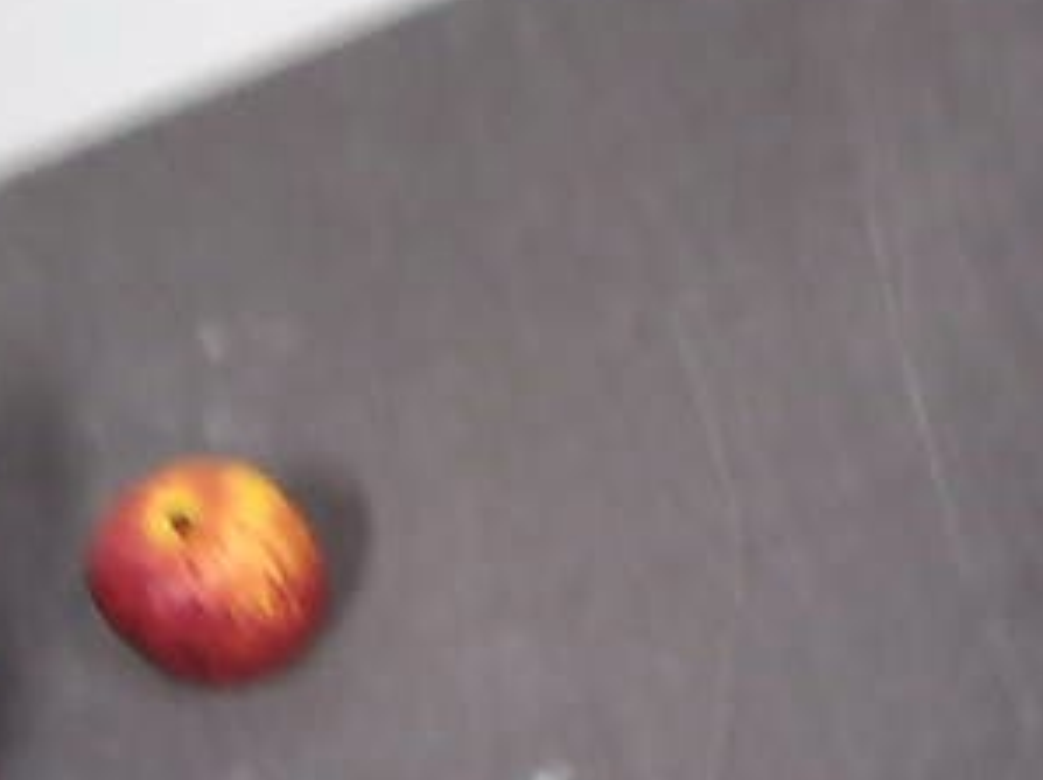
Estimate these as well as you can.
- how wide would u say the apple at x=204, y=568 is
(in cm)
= 7.9
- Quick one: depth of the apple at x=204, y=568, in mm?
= 497
